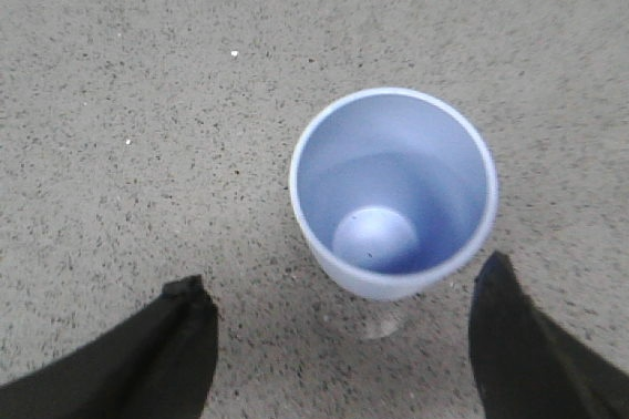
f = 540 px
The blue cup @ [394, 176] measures 7.7 cm across.
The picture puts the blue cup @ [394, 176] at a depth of 27.8 cm.
